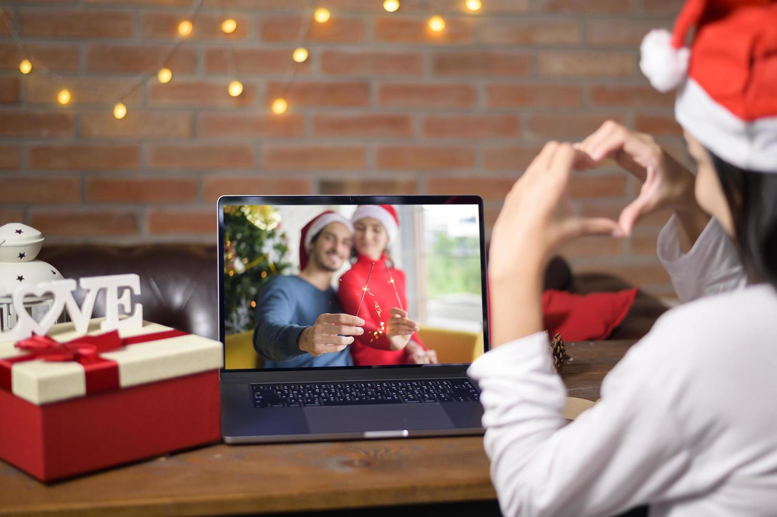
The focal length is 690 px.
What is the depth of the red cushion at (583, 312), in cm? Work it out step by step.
Edges: (542, 303), (633, 303)
True size: about 23.4 cm
Size in pixels = 633 - 542 = 91 px
Distance from the camera = focal length * true size / size in pixels = 690 * 23.4 / 91 = 177.4 cm
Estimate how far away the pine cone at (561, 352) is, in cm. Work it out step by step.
Edges: (560, 333), (557, 371)
True size: about 6.4 cm
Size in pixels = sqrt((560 - 557)^2 + (371 - 333)^2) = 38 px
Distance from the camera = focal length * true size / size in pixels = 690 * 6.4 / 38 = 116.2 cm
